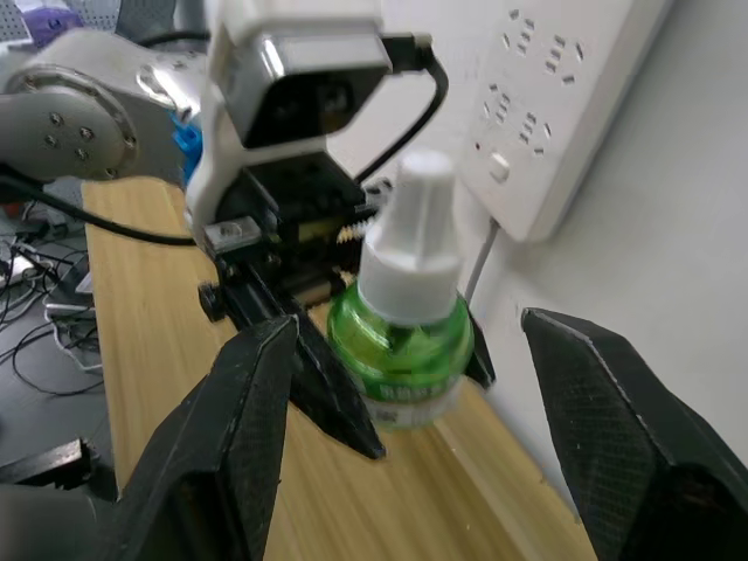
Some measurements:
### To start with the rightmost of the two items in the image, which should the arm pick up, the white power strip or the white cap at pixel (409, 274)? Format: JSON
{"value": "the white power strip"}

### Which side edge of the image is the white power strip not close to, left or right? Format: JSON
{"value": "left"}

### If the photo were a map with north at the top, would the white cap at pixel (409, 274) be south of the white power strip? Format: JSON
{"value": "yes"}

